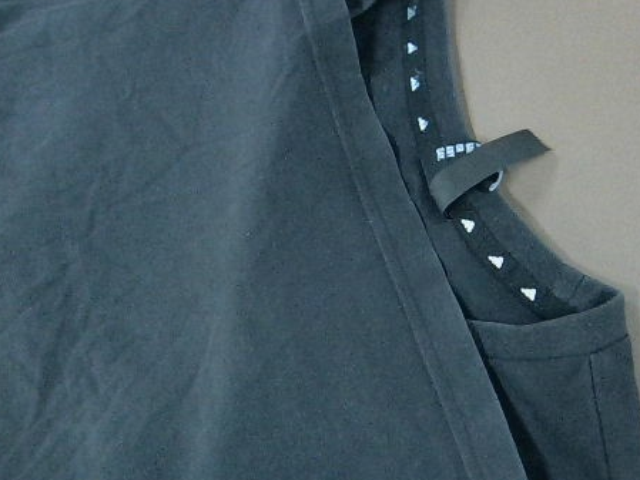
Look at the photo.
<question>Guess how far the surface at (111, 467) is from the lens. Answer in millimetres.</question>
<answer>311 millimetres</answer>
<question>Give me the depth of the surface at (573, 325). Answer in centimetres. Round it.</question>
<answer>27 centimetres</answer>
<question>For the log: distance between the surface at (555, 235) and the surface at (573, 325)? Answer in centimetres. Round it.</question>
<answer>5 centimetres</answer>
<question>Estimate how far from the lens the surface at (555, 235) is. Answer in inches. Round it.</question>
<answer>12 inches</answer>
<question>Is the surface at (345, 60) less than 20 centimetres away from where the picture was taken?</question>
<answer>No</answer>
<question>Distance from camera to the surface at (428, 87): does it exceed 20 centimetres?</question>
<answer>Yes</answer>
